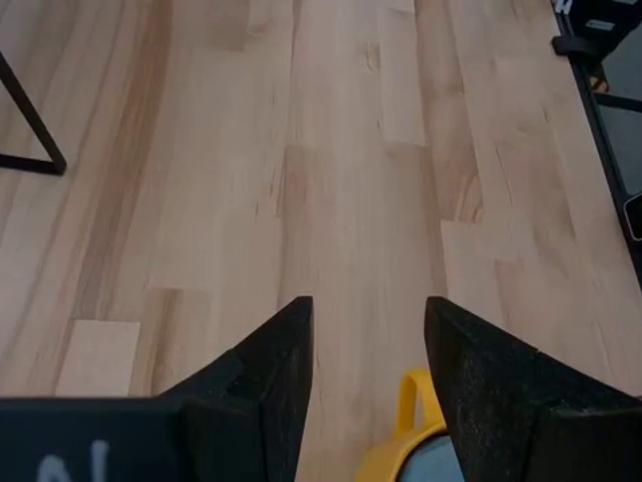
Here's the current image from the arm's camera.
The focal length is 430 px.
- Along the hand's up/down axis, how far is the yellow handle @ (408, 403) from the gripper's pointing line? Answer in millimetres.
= down by 124
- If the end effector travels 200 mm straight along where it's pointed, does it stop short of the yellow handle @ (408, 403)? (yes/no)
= no
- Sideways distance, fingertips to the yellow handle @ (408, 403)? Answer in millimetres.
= right by 32
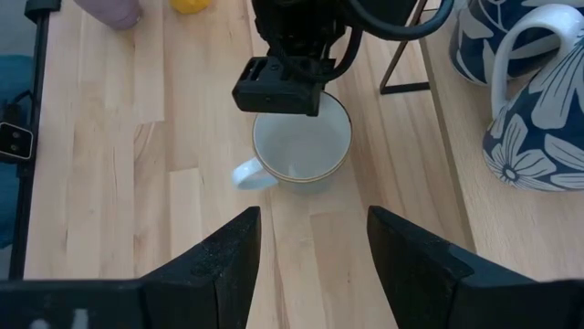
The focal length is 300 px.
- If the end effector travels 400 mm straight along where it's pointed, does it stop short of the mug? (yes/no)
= no
